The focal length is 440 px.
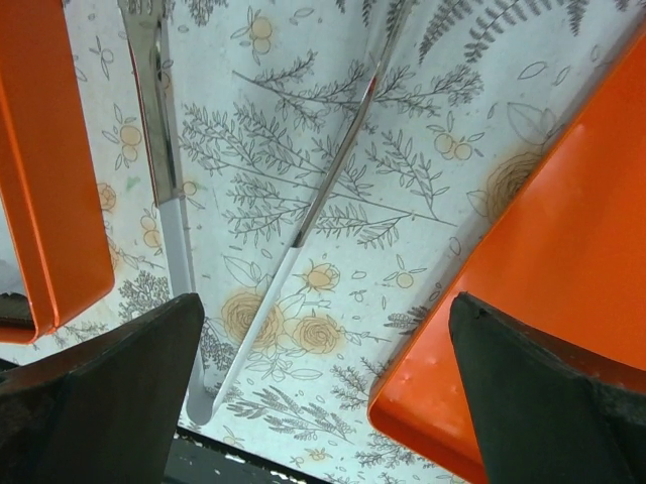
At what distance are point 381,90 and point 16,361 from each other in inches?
12.70

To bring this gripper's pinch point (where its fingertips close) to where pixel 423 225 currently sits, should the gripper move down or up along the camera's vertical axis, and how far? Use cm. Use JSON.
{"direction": "up", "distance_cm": 2.9}

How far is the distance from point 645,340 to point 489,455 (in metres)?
0.174

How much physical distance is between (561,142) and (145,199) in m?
0.222

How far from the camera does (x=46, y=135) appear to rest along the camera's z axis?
21.9 cm

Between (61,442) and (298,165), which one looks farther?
(298,165)

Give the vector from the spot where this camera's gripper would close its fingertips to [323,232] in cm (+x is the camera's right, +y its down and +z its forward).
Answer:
(0.0, -2.5, 9.4)

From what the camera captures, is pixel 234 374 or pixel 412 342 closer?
pixel 412 342

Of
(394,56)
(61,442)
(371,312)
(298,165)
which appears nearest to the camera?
(61,442)

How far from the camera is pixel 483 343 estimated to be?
11.5 cm

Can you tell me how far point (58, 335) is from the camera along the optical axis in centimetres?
30.5

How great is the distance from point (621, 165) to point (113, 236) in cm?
27.9

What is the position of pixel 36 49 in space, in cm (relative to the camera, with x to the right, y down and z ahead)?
(-13.9, -9.3, 21.1)

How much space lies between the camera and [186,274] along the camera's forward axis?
0.881 feet

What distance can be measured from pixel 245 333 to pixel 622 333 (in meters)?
0.214

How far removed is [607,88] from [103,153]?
26.0 cm

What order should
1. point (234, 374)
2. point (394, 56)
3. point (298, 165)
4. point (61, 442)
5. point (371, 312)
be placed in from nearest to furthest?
point (61, 442) < point (394, 56) < point (298, 165) < point (371, 312) < point (234, 374)

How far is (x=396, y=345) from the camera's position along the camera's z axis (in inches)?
10.22

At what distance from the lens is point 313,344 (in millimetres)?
270

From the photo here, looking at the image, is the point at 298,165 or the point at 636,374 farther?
the point at 298,165

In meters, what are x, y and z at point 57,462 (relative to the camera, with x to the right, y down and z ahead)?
(-0.044, 0.036, 0.071)

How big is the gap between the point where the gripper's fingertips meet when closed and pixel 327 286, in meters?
0.106

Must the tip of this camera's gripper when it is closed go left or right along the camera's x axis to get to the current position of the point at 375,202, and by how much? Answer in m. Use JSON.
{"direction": "right", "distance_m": 0.028}

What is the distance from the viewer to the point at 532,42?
0.637ft

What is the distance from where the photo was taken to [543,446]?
0.084 m

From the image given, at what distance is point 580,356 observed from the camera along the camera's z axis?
3.48 inches

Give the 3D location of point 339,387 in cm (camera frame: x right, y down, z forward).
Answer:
(1.1, 9.3, 27.7)
